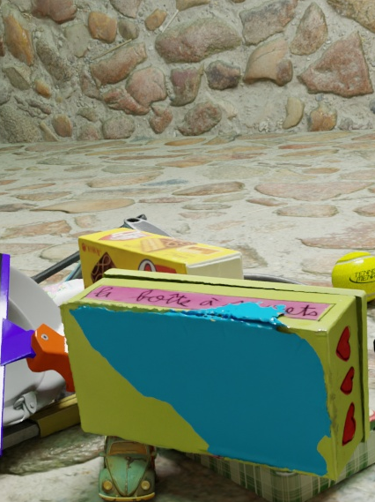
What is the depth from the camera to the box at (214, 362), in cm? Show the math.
Opposite edges: (70, 362), (369, 389)
Real size parallel to the image plane ≈ 22.6 cm
Size in pixels = √((369 - 70)² + (389 - 362)²) = 300 px
Focal length ≈ 810 px
Distance from the camera = focal length · real size / size in pixels = 810 · 22.6 / 300 = 61.0 cm
